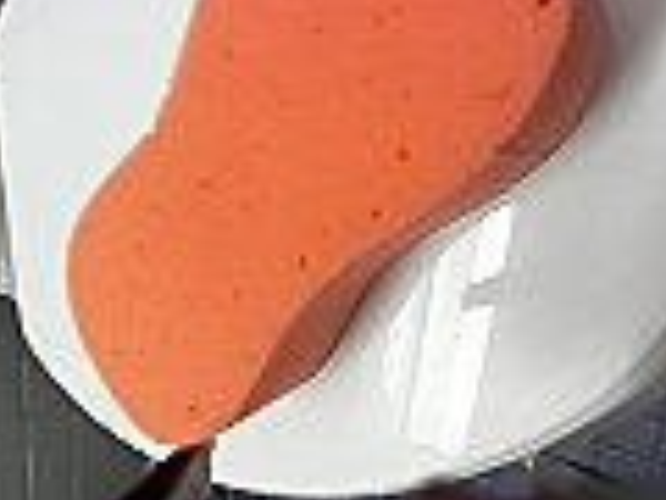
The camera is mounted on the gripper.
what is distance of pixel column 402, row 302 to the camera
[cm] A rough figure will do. About 20cm.
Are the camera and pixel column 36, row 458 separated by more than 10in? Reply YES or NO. YES.
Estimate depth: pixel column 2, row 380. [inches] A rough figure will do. About 26in.
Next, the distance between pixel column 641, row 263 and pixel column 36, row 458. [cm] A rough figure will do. About 88cm.
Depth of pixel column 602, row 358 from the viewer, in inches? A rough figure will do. About 7in.
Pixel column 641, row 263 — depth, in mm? About 161mm.
